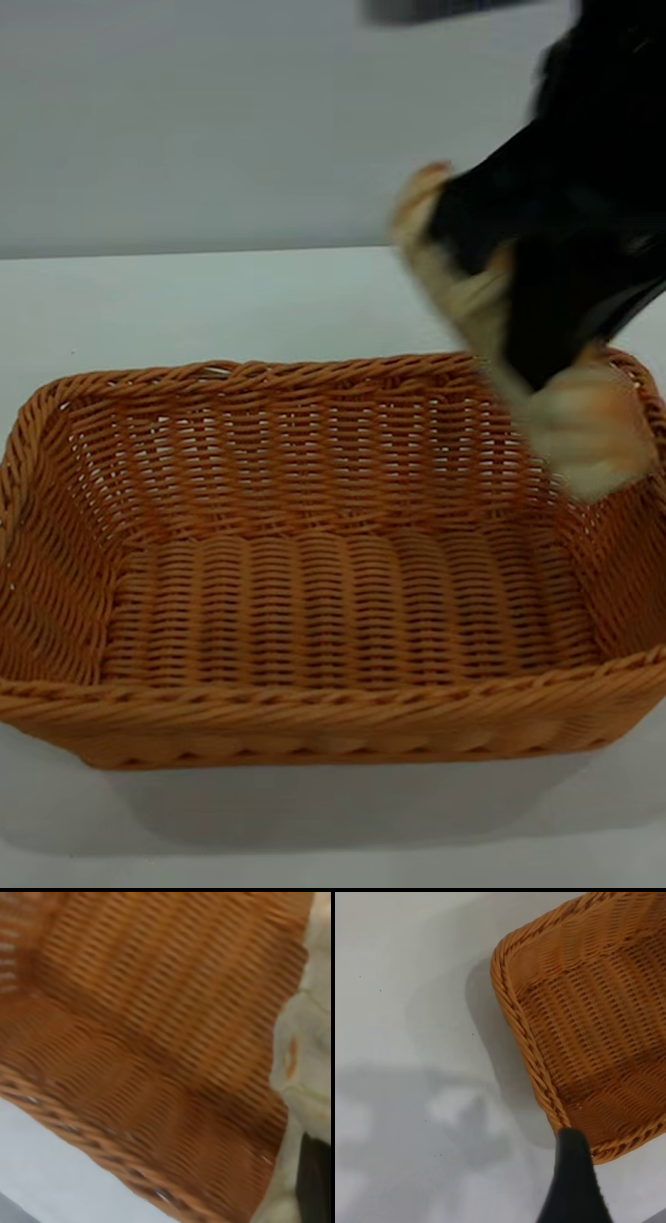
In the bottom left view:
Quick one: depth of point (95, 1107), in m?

0.227

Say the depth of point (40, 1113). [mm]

213

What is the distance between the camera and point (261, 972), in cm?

26.6

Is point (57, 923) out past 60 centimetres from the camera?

no

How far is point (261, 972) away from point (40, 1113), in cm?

15.8

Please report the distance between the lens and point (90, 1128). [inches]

8.4

